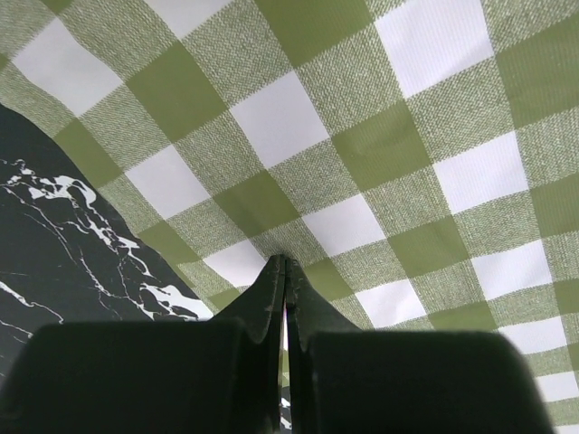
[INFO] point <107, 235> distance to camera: 161 mm
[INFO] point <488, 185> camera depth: 119 mm
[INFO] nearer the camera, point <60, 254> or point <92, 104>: point <92, 104>
